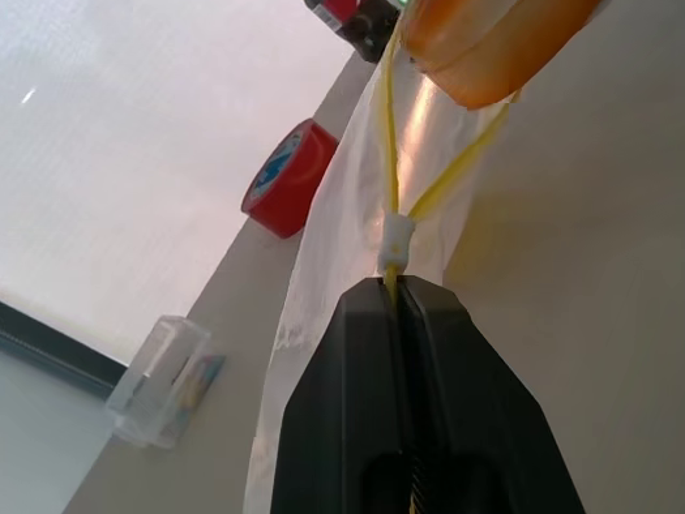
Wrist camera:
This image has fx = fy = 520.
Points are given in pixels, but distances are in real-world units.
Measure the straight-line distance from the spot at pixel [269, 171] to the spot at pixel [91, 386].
About 53.8 centimeters.
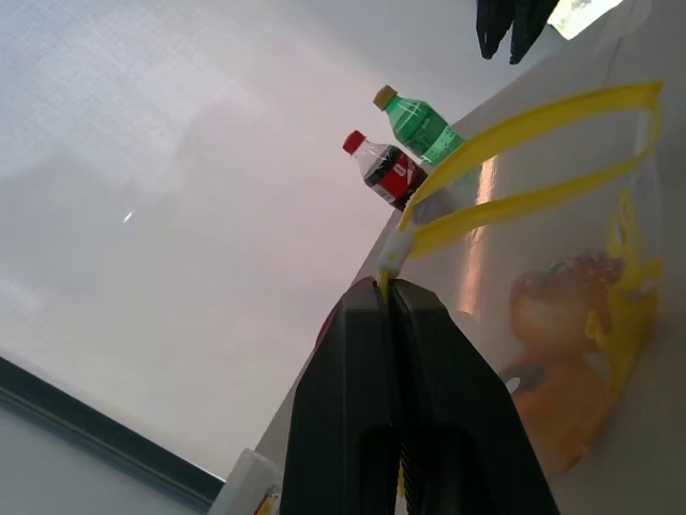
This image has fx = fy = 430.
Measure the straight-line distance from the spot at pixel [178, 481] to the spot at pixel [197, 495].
About 4.8 centimeters.
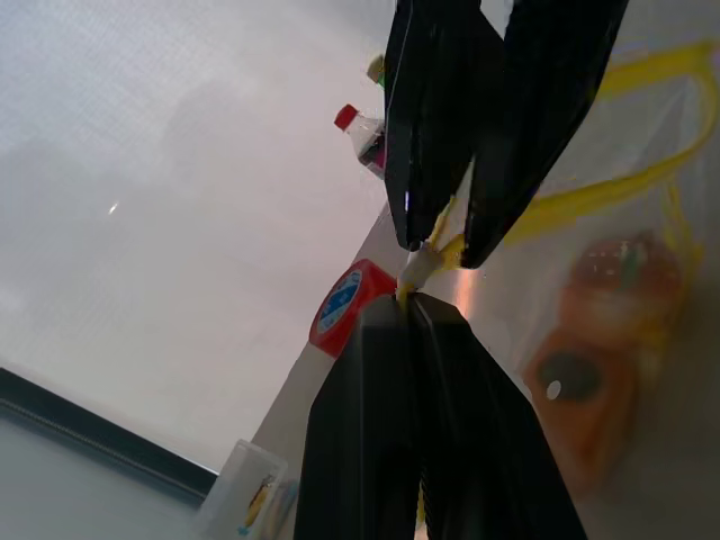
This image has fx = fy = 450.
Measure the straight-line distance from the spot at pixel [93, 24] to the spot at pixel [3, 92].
About 19.1 centimeters.
